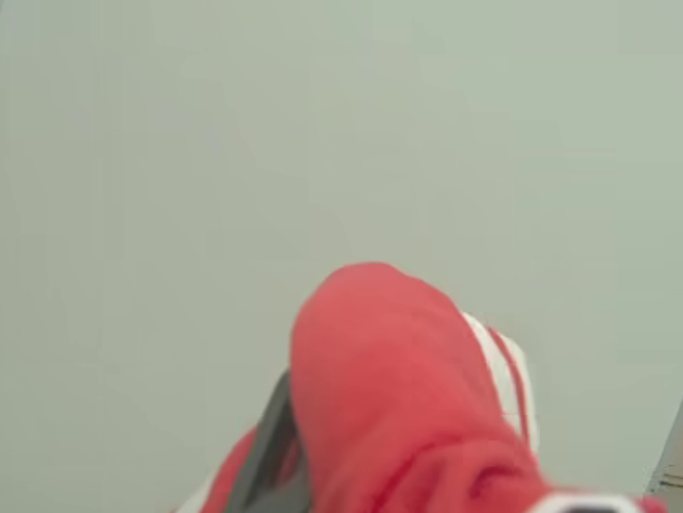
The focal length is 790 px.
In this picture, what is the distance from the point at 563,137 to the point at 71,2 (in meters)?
0.515

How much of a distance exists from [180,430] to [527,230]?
1.390 feet

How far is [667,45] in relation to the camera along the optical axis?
0.915 meters

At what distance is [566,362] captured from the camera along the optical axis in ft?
3.063

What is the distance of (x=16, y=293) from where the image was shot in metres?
0.633

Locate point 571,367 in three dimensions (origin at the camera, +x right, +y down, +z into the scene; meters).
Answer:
(0.272, 0.133, 0.939)

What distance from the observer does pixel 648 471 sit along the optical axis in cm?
104.3

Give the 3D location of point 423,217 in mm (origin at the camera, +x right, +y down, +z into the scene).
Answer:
(82, -37, 800)

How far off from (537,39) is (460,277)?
25.2 cm

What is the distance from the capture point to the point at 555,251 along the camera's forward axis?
0.890 m

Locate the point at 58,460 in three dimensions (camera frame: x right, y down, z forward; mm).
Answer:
(-249, 180, 672)

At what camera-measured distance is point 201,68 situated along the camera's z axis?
0.671 meters

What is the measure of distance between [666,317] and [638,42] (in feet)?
1.107

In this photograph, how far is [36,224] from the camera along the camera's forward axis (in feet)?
2.072

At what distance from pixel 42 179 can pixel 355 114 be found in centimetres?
28.6

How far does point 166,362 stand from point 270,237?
0.149 meters

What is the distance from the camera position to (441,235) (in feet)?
2.668

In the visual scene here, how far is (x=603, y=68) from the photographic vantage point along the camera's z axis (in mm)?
875
